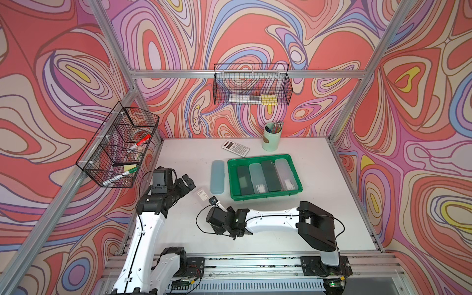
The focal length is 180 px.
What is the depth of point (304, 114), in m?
1.140
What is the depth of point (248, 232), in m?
0.590
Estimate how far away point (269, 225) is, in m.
0.527
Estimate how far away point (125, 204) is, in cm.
90.2
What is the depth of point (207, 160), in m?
1.111
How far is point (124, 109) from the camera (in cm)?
83.3
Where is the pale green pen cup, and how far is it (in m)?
(271, 141), 1.099 m
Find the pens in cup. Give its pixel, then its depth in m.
(277, 126), 1.062 m
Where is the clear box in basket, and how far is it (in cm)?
(252, 98), 83.7 cm
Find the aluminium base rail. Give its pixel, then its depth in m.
(263, 276), 0.737 m
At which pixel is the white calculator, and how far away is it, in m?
(240, 150), 1.150 m
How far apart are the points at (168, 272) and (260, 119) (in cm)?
92.3
